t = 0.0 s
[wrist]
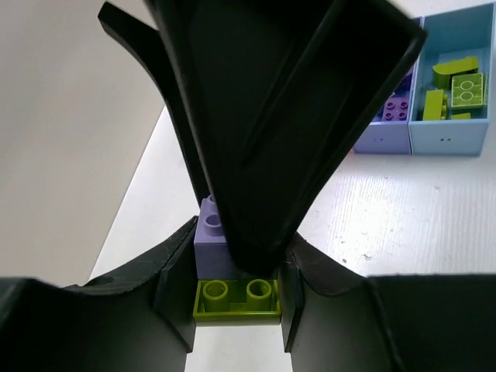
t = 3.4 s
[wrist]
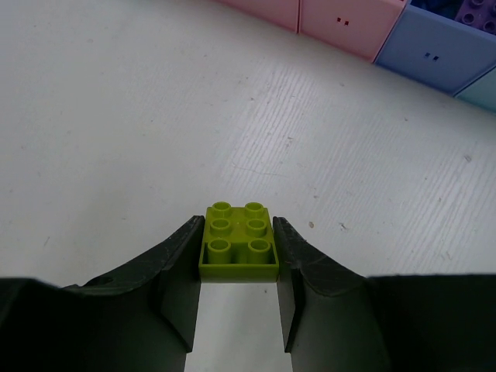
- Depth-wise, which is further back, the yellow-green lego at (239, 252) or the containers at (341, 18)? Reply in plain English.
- Farther: the containers
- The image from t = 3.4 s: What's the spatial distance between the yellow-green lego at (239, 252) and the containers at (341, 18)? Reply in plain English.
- It's about 21.1 cm.
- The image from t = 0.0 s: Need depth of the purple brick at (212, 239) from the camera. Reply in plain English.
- 11.2 cm from the camera.
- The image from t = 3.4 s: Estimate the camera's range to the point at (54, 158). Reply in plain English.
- Close to 29.8 cm.
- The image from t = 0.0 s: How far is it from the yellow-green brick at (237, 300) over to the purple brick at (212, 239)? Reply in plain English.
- It's about 2.6 cm.
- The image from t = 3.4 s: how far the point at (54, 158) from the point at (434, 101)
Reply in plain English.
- I'd say 36.0 cm.
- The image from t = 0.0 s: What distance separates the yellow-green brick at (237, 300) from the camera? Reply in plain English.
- The depth is 11.6 cm.
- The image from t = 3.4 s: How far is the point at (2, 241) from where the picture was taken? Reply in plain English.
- I'd estimate 29.6 cm.
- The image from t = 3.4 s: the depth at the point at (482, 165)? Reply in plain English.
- The point at (482, 165) sits about 25.5 cm away.
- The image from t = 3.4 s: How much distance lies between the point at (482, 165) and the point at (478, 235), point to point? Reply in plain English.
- About 5.9 cm, straight-line.
